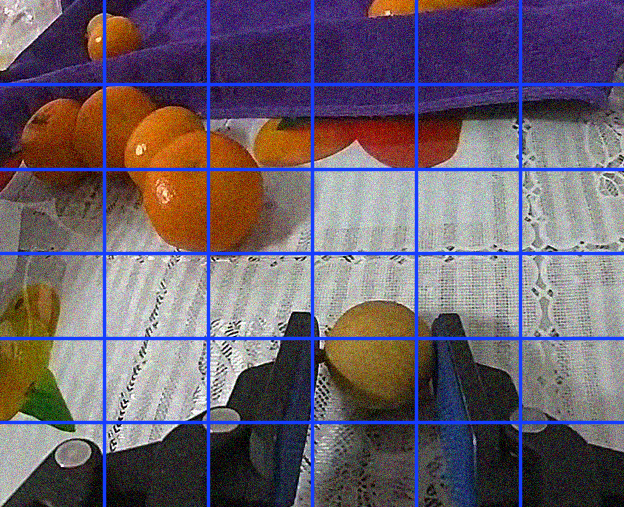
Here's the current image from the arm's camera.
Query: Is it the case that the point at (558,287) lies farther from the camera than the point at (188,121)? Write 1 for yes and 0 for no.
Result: 0
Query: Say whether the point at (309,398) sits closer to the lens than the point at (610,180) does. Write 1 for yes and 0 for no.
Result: 1
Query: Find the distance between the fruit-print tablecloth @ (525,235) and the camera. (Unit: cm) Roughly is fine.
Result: 14 centimeters.
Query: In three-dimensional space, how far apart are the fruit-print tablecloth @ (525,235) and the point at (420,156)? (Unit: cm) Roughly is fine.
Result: 5 centimeters.
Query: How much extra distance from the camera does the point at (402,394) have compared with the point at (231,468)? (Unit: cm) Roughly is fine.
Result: 3 centimeters.
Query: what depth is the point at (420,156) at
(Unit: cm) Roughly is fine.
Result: 17 centimeters.
